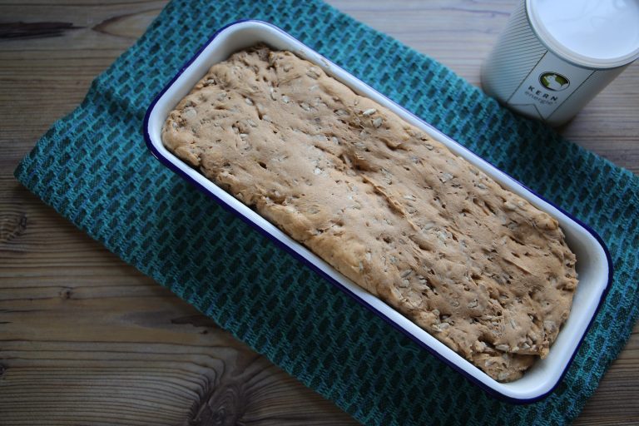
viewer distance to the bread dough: 430 millimeters
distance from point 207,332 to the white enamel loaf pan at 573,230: 240 millimeters
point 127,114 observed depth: 507 millimeters
